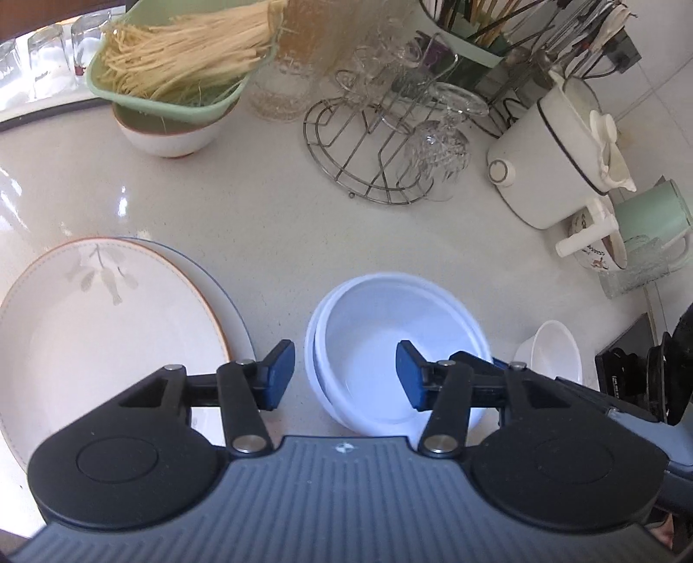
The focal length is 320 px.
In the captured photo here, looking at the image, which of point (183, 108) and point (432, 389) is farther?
point (183, 108)

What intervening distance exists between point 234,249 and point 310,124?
0.177 meters

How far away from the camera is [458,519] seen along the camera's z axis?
0.128 ft

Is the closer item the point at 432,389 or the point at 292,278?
the point at 432,389

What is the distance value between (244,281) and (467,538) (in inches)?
9.64

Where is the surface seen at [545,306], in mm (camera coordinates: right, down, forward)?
(280, 48, 397)

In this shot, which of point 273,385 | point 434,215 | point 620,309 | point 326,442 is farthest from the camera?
point 620,309

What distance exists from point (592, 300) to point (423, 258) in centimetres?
39.9

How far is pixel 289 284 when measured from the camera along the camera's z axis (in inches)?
10.61

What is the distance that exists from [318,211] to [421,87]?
16.3 cm

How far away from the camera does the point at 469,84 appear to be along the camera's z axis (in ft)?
1.414

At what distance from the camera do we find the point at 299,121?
340 mm

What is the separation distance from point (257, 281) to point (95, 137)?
236mm

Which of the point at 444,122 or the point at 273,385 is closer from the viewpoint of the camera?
the point at 273,385

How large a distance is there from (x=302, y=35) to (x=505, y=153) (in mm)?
321

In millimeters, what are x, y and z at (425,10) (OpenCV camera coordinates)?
(99, -329, 300)

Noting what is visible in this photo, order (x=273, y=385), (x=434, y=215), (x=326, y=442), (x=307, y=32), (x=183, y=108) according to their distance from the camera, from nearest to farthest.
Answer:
(x=326, y=442)
(x=273, y=385)
(x=183, y=108)
(x=307, y=32)
(x=434, y=215)

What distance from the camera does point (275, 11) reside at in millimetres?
169

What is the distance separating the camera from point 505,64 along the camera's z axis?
1.388ft

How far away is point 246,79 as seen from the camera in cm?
19.0

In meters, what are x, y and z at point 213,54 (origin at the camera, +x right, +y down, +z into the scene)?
(-0.092, -0.150, 0.173)

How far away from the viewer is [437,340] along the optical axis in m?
0.211

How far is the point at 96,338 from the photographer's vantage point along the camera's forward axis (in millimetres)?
180
